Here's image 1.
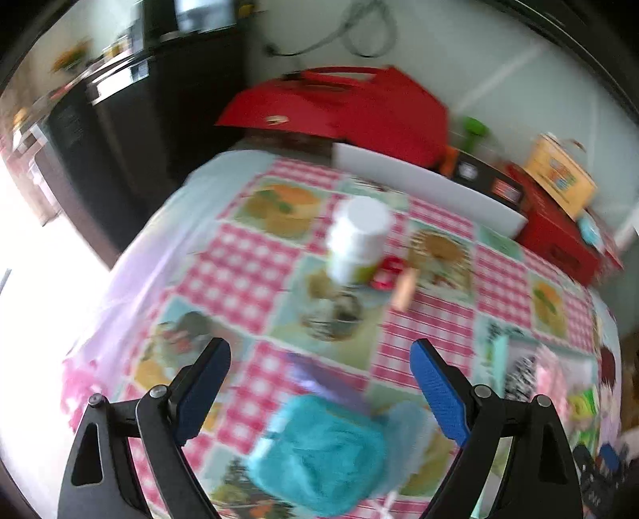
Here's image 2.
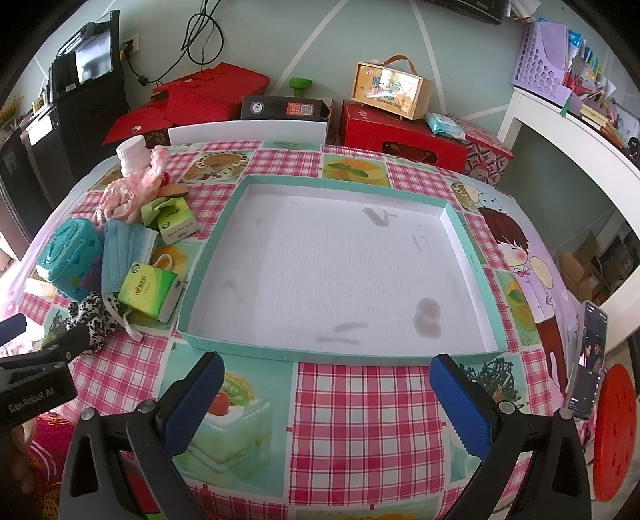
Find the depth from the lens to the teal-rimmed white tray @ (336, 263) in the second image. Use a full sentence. The depth at the teal-rimmed white tray @ (336, 263) in the second image is 258 millimeters.
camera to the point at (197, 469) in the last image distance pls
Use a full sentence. Along the camera's viewing axis, the point at (197, 469) in the last image is 127 millimeters out.
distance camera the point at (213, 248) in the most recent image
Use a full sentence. The point at (213, 248) in the most recent image is at a depth of 248 millimeters.
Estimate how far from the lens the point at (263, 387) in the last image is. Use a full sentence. The depth at the point at (263, 387) in the last image is 178 millimeters.
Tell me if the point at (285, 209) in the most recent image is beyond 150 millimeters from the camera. Yes
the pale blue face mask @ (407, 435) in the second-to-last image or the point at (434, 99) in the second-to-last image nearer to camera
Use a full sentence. Between the pale blue face mask @ (407, 435) in the second-to-last image and the point at (434, 99) in the second-to-last image, the lens is nearest to the pale blue face mask @ (407, 435) in the second-to-last image.
